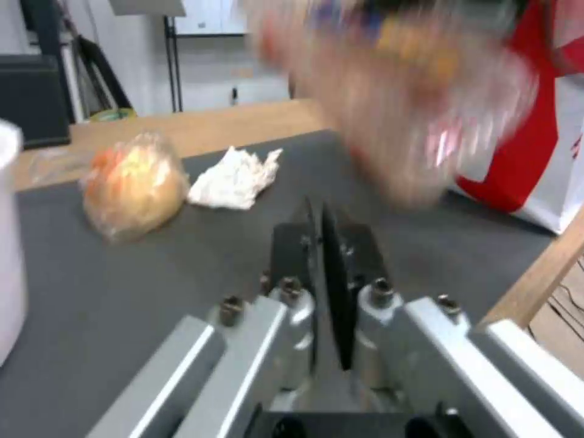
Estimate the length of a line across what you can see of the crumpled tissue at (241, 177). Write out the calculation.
True span: about 9.4 cm
Opposite edges: (199, 175), (274, 180)
Span in pixels = sqrt((274 - 199)^2 + (180 - 175)^2) = 75 px
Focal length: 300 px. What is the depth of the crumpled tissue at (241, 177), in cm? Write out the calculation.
Depth = focal length * true span / span in pixels = 300 * 9.4 / 75 = 37.6 cm
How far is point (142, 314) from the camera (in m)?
0.21
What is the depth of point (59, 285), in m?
0.23
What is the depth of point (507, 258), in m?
0.29
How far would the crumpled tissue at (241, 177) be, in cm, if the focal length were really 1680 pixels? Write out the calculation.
Depth = focal length * true span / span in pixels = 1680 * 9.4 / 75 = 210.6 cm
